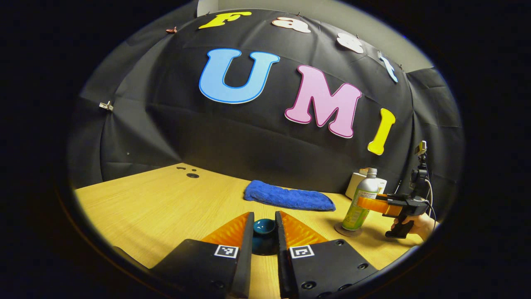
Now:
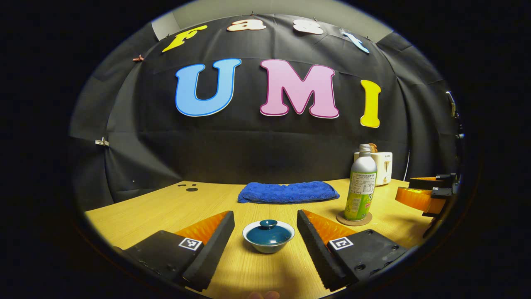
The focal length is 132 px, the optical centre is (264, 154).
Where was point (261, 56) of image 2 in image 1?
[300, 59]
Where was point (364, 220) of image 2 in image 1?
[356, 232]
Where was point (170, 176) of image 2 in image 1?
[170, 156]
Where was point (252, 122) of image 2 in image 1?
[272, 122]
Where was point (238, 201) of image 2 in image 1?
[244, 198]
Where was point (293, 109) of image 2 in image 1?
[315, 120]
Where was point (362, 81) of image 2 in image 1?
[382, 109]
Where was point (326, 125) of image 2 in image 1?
[338, 142]
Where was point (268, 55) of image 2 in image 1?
[306, 61]
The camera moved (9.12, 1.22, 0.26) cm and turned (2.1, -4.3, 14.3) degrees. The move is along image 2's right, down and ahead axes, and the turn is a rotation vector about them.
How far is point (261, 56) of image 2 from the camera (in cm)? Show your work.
Match in image 1: (300, 59)
Lens distortion: too large to triangulate
Depth by eye ≈ 47.2 cm
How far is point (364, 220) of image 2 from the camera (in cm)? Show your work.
Match in image 1: (356, 232)
Lens distortion: too large to triangulate
Depth by eye ≈ 19.5 cm
